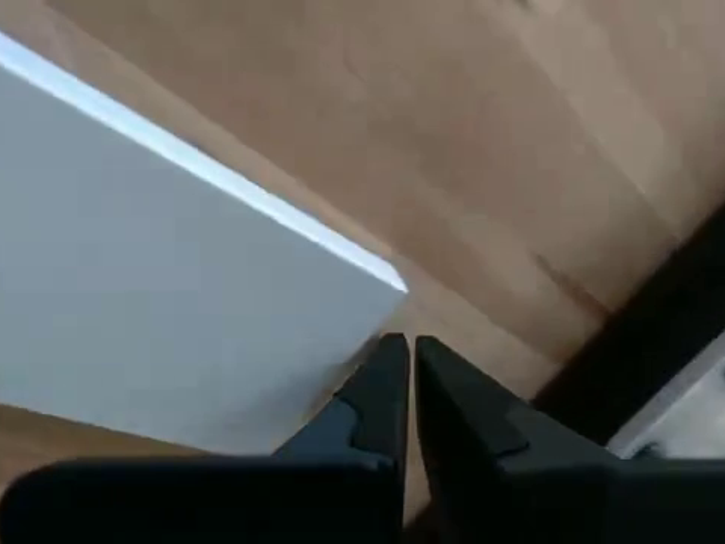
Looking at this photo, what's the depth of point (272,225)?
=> Roughly 8.3 cm from the viewpoint.
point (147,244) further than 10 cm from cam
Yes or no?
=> no
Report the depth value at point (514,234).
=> Maybe 10.6 cm.
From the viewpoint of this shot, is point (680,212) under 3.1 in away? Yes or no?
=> no
